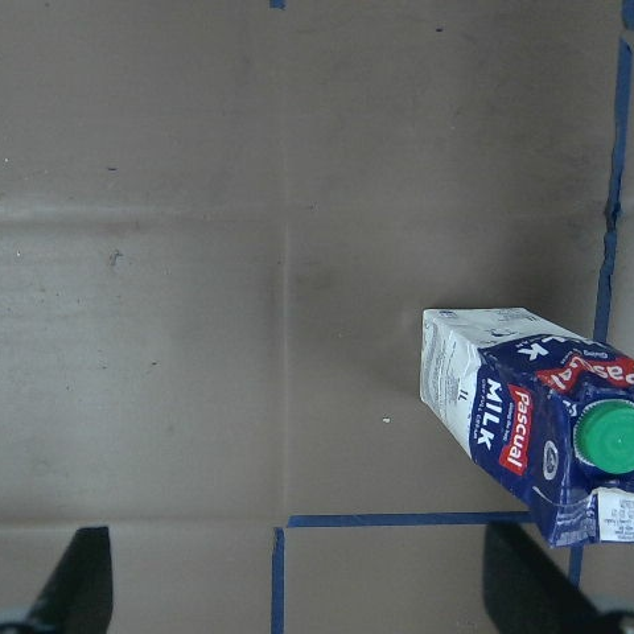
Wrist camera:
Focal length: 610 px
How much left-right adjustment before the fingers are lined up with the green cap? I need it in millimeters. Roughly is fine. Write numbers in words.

One hundred forty-seven millimetres to the right.

